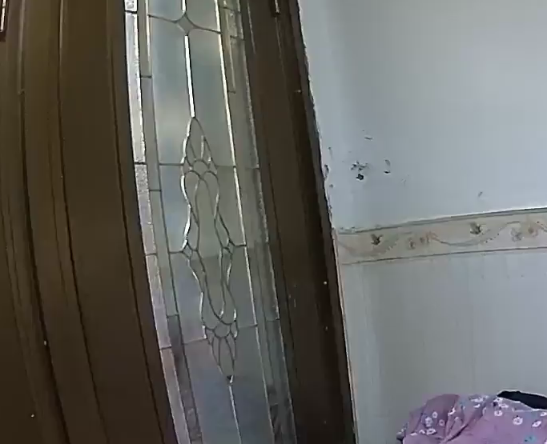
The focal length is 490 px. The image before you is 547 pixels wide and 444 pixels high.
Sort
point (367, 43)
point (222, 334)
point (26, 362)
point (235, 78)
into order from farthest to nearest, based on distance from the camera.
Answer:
point (367, 43), point (235, 78), point (222, 334), point (26, 362)

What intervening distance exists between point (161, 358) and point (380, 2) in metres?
1.137

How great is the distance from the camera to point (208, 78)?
1.137 metres

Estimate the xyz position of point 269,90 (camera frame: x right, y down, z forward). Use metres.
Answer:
(-0.014, -0.354, 1.275)

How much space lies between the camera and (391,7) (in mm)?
1312

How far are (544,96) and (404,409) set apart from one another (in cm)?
93.2

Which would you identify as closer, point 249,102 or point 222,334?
point 222,334

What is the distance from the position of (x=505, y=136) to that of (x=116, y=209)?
2.932 feet

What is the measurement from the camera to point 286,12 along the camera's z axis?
137.3 centimetres

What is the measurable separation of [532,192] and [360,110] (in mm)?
534

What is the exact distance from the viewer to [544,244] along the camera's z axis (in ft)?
3.403

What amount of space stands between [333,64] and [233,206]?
0.612 metres

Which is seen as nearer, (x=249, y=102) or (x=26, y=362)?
(x=26, y=362)

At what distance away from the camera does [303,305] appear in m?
1.231

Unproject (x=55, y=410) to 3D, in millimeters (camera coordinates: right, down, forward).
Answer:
(-371, 292, 721)

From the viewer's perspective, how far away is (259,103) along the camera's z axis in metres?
1.245

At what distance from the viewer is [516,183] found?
1091 mm

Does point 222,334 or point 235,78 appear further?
point 235,78

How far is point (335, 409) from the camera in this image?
1.250 meters

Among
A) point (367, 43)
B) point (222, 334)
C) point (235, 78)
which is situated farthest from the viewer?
point (367, 43)

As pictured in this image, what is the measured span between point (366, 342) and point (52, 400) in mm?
883

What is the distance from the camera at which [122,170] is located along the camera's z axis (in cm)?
91.4

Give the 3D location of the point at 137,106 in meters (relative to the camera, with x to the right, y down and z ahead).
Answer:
(-0.277, -0.251, 0.980)
